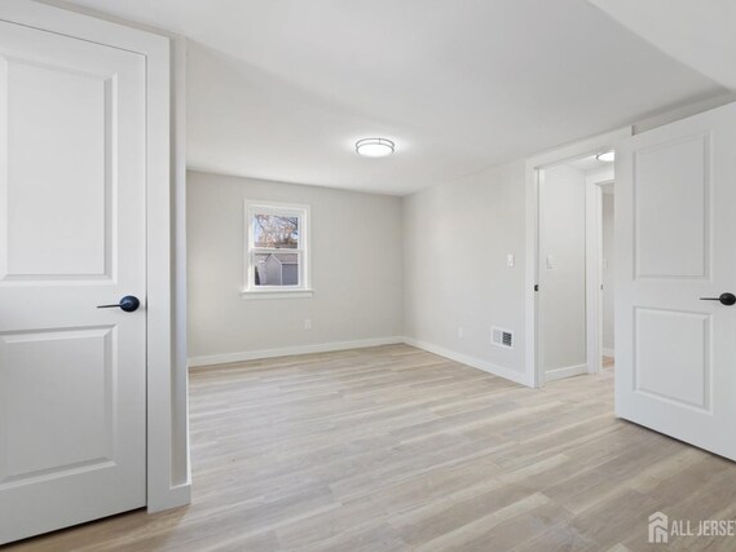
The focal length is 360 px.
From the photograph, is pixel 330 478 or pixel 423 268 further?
pixel 423 268

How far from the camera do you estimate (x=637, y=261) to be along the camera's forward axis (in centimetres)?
254

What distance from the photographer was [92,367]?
61.2 inches

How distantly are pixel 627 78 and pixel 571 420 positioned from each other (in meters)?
2.32

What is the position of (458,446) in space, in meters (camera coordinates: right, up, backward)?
(0.58, -1.09, -2.28)

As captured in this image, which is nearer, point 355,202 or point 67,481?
point 67,481

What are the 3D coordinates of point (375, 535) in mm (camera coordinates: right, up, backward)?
(33, -1092, -1506)

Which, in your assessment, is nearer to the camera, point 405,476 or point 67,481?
point 67,481

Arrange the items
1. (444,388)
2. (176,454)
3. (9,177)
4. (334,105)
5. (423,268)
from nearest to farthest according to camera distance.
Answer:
(9,177), (176,454), (334,105), (444,388), (423,268)

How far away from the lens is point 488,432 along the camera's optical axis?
97.8 inches

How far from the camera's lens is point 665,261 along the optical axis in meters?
2.38

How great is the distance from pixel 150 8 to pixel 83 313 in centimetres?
136

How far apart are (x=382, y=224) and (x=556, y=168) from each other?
2.42 metres

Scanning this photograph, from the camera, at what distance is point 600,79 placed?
82.5 inches

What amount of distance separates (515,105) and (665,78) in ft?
2.67

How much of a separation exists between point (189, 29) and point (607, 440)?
338cm

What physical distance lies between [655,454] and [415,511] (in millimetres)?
1613

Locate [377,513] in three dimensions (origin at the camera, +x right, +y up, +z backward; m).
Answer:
(0.04, -1.09, -1.64)

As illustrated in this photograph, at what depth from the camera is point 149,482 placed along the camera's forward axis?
164cm

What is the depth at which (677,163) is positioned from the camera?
7.57 feet

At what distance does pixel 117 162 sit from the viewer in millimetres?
1594

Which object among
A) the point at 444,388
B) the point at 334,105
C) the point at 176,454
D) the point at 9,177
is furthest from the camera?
the point at 444,388

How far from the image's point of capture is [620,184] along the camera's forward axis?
2637 millimetres
